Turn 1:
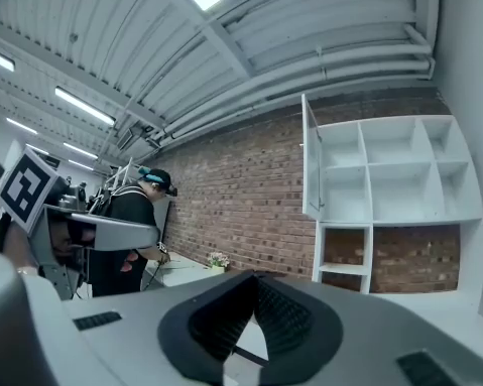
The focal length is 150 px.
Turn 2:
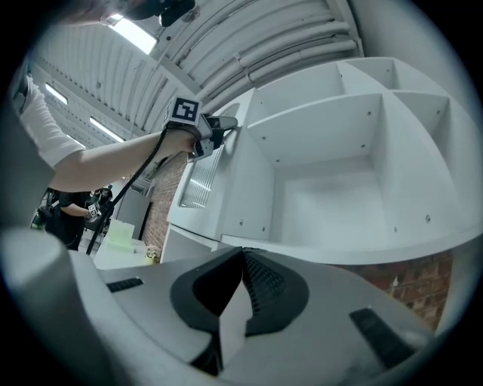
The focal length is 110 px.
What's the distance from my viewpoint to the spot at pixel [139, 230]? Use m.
1.64 m
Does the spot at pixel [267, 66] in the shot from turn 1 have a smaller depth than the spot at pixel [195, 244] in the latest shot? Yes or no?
no
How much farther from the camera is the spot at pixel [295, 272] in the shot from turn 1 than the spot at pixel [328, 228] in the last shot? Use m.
0.74 m
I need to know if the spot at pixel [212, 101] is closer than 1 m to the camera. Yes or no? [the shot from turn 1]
no
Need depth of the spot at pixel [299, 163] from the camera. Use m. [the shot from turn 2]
0.43 m
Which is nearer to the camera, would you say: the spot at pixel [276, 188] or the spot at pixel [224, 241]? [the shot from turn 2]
the spot at pixel [224, 241]
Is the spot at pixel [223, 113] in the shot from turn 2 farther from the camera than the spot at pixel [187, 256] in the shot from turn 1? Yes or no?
no
